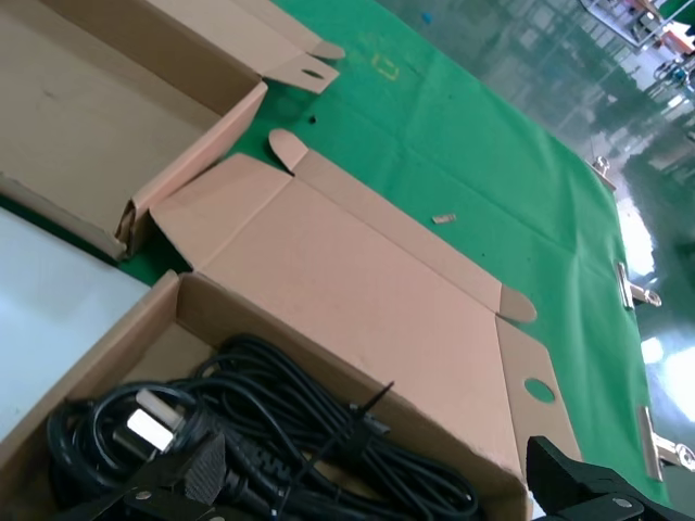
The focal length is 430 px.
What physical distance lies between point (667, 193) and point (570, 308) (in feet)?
12.751

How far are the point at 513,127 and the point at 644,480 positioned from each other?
1.626 feet

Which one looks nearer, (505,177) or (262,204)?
(262,204)

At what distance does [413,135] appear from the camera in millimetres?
516

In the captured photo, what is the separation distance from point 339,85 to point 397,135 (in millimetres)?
90

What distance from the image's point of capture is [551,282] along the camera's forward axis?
1.617ft

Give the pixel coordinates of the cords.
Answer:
(303, 423)

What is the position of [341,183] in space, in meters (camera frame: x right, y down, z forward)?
(-0.008, -0.076, 0.407)

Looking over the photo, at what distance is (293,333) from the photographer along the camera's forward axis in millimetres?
241

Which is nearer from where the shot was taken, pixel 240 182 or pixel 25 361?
pixel 25 361

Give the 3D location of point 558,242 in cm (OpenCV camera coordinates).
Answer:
(27.0, -2.7, 54.8)

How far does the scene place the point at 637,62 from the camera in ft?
16.610

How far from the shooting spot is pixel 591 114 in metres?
3.490

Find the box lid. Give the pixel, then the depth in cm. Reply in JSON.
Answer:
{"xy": [358, 283], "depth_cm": 31.4}

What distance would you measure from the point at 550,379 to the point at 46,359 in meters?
0.354

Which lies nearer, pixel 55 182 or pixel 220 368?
pixel 220 368

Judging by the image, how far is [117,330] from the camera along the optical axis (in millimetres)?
200

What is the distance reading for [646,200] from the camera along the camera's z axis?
10.488 ft

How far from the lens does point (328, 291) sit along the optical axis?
0.938ft
